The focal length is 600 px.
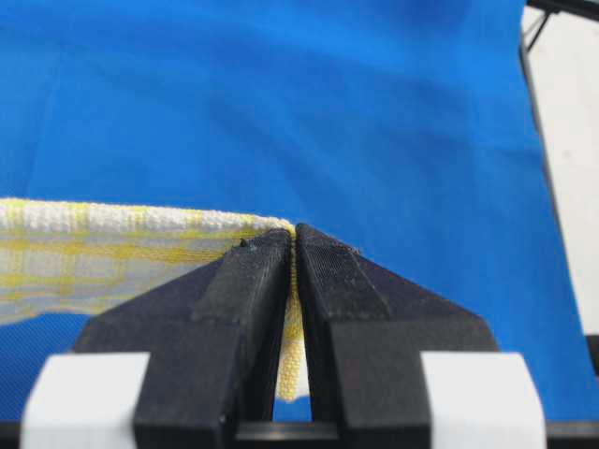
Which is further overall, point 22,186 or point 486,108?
point 486,108

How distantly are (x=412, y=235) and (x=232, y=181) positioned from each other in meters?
0.107

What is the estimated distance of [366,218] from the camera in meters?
0.336

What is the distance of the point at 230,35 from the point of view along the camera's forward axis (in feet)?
1.176

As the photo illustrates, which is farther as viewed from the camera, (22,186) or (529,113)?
(529,113)

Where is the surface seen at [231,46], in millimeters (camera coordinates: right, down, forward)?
(-33, -104, 355)

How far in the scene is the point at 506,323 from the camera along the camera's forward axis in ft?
1.091

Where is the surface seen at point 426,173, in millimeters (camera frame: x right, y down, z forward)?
(84, -28, 360)

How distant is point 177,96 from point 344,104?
0.333 feet

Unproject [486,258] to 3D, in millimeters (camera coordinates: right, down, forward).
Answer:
(116, 22, 347)

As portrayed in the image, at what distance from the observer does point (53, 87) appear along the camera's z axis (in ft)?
1.020

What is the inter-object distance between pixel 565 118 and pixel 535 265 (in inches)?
6.62

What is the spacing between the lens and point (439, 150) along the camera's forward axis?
37.0cm

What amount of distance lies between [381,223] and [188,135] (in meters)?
0.118

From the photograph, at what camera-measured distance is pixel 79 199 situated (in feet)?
0.955

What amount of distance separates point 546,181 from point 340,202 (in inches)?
5.75

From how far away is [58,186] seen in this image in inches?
11.43

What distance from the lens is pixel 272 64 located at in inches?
14.16

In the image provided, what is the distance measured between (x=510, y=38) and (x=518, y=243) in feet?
0.499

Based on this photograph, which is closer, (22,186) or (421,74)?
(22,186)

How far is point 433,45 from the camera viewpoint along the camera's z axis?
0.401 metres
